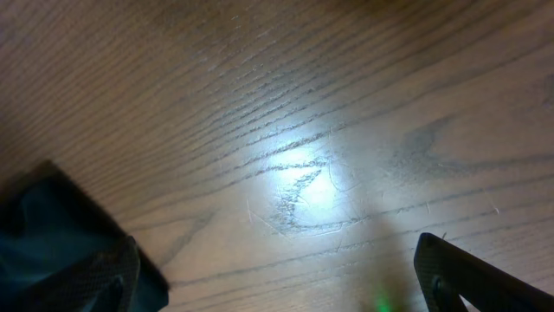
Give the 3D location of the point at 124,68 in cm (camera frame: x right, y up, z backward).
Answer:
(-8.6, 4.9, -15.9)

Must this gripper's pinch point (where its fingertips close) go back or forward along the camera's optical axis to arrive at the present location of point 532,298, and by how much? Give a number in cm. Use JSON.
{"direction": "back", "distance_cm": 4.0}

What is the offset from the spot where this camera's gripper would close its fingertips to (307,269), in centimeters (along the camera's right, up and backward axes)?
(2.6, -5.5, -12.3)

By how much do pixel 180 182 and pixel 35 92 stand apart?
4.07 inches

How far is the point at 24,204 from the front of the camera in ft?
0.676

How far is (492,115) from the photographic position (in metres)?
0.149

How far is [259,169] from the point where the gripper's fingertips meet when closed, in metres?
0.090

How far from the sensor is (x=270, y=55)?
14.7cm

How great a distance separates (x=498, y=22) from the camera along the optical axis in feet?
0.423

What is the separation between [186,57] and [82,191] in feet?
0.444

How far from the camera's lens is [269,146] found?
17.2 centimetres

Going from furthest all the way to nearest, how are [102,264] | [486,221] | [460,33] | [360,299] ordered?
[360,299], [486,221], [460,33], [102,264]

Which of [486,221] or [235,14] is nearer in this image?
[235,14]

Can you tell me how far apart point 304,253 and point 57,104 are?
19.4cm

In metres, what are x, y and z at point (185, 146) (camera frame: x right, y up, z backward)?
(-0.056, 0.005, -0.179)

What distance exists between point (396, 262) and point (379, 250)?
0.017 metres

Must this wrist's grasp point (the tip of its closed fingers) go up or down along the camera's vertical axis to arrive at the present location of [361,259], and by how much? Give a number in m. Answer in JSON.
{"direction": "down", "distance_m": 0.043}

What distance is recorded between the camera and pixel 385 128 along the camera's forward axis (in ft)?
0.521

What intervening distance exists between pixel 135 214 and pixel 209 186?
6.8cm

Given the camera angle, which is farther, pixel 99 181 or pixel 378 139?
pixel 99 181

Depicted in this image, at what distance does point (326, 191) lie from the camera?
183mm

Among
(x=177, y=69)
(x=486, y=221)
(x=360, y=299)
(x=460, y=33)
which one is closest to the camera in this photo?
(x=460, y=33)

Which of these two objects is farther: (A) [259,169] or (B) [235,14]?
(A) [259,169]

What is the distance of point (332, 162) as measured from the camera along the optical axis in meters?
0.172

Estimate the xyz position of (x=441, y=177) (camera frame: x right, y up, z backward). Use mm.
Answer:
(101, -14, -169)

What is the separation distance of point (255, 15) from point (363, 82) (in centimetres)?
6.5

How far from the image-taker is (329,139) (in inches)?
6.51
